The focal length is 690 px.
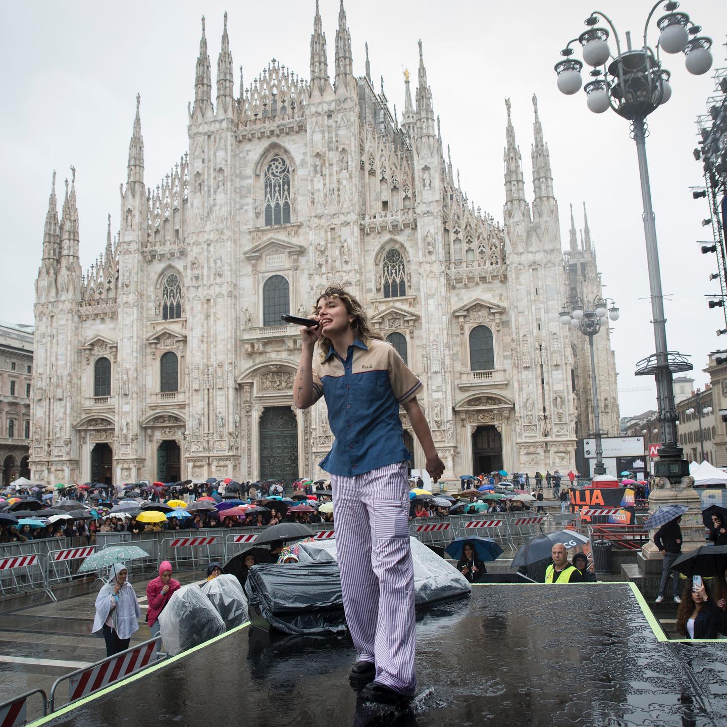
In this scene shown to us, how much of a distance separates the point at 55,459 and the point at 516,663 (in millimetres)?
34743

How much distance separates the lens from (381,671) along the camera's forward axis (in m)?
2.60

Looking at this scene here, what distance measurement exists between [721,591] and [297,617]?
3980 mm

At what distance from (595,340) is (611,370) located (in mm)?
2013

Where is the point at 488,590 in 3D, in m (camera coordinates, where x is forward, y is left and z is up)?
(4.85, -0.87, -1.59)

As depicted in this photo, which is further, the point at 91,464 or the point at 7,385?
the point at 7,385

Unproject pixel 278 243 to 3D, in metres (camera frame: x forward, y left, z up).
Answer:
(32.81, 4.02, 5.66)

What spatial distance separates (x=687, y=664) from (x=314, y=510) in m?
15.6

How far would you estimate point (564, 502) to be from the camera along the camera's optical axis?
870 inches

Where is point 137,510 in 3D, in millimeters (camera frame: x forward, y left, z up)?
(17078, 5558, -3602)

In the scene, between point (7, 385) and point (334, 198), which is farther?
point (7, 385)

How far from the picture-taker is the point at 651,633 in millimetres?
3266

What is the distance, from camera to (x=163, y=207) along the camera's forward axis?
3478cm

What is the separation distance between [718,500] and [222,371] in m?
22.5

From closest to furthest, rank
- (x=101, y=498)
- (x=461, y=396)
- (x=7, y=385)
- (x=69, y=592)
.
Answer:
(x=69, y=592), (x=101, y=498), (x=461, y=396), (x=7, y=385)

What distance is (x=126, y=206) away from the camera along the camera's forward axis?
34375 millimetres

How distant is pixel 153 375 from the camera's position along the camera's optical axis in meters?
33.9

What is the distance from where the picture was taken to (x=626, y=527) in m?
14.7

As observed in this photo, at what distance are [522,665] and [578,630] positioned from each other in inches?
27.6

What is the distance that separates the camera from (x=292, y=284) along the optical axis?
3244cm

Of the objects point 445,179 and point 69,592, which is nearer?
point 69,592

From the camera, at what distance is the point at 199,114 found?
33938 mm

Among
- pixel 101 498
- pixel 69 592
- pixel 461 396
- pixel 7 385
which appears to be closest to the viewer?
pixel 69 592
